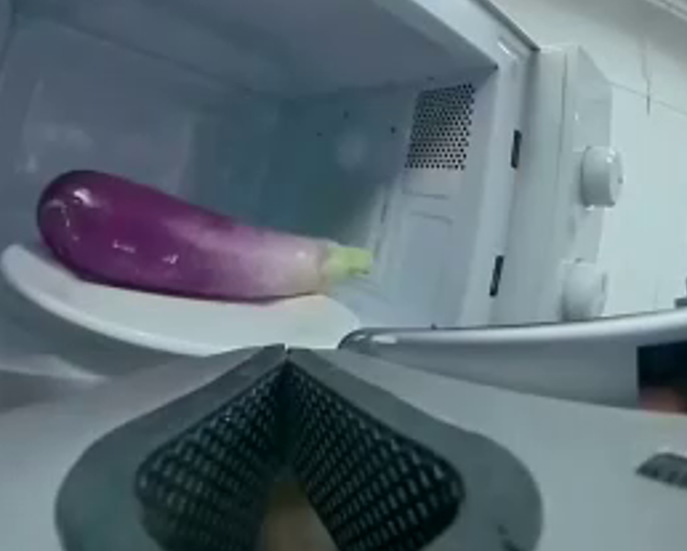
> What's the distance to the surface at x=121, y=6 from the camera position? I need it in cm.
Around 21.4cm
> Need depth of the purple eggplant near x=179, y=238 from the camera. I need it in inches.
Around 6.0in
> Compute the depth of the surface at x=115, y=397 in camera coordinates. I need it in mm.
Around 81mm
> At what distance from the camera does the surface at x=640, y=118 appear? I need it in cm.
Around 239.9cm
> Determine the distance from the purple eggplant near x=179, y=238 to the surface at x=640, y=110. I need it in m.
Around 3.301m
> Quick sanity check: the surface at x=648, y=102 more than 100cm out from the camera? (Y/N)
Y
